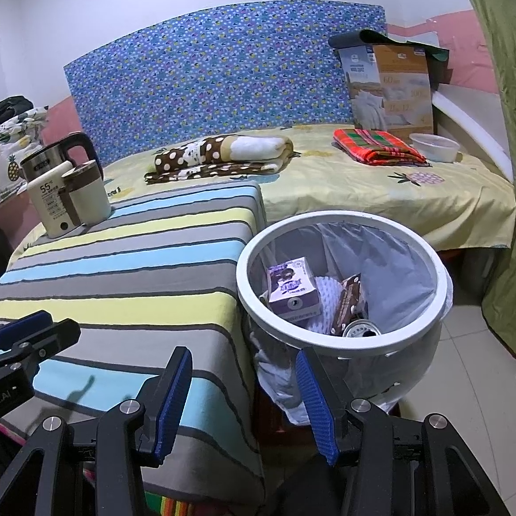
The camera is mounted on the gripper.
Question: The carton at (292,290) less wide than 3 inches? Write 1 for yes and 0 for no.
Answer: 1

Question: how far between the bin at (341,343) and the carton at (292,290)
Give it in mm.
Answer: Approximately 88 millimeters.

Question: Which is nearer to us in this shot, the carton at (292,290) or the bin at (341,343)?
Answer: It looks like the bin is nearer.

